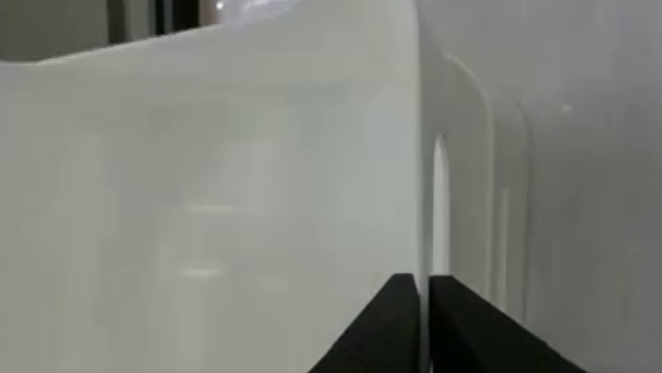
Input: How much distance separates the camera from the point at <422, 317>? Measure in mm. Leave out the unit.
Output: 88
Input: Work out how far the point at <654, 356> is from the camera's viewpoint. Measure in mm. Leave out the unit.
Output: 215
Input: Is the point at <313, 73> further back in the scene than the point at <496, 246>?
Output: no
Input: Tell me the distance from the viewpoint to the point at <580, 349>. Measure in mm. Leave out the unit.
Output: 229
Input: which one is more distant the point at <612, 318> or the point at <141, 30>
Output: point at <141, 30>
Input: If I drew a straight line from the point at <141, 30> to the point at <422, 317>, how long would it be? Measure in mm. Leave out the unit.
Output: 294
